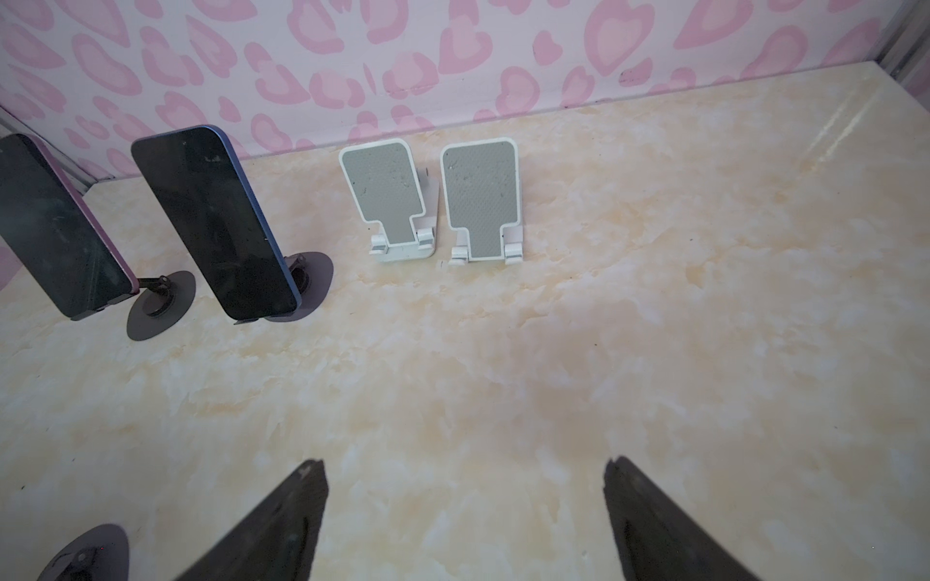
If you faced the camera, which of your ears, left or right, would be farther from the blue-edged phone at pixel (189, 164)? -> Left.
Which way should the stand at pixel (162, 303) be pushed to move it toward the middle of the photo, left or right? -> Right.
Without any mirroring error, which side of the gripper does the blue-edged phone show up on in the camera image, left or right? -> Left.
